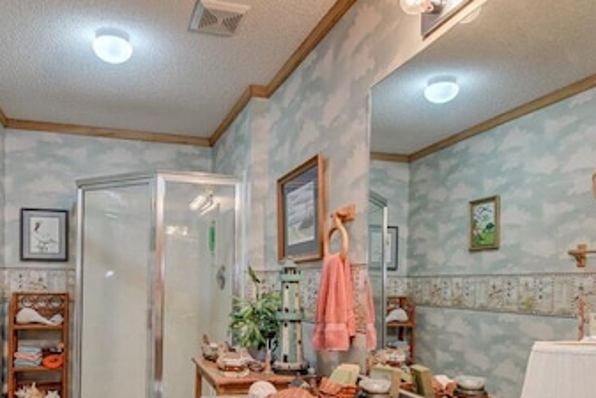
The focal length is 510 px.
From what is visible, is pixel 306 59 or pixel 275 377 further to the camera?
pixel 306 59

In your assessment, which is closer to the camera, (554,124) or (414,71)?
(554,124)

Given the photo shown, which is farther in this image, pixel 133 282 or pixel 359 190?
pixel 133 282

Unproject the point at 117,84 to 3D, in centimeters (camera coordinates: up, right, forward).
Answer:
(72, -116, 330)

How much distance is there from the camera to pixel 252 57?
294 centimetres

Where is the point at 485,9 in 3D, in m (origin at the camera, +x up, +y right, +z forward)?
(0.52, 0.52, 1.56)

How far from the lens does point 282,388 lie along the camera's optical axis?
2190mm

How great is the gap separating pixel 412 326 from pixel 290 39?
1.66m

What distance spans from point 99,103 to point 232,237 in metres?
1.35

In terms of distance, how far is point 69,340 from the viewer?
3.86m

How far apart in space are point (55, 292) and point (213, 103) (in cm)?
192

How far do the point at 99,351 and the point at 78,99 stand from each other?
181 cm

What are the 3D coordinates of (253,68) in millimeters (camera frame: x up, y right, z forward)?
(742, -270, 3081)

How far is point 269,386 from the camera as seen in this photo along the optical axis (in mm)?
1905

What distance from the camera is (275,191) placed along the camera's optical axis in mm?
3120

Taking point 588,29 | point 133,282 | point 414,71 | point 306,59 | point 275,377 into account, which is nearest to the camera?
point 588,29

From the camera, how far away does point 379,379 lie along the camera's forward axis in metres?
1.56

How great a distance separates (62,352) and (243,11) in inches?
112

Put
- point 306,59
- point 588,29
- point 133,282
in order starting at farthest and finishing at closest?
point 133,282 > point 306,59 > point 588,29

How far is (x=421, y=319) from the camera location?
1698mm

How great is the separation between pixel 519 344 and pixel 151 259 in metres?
2.73

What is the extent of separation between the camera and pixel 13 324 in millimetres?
3579

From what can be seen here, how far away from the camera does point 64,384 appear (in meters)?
3.70
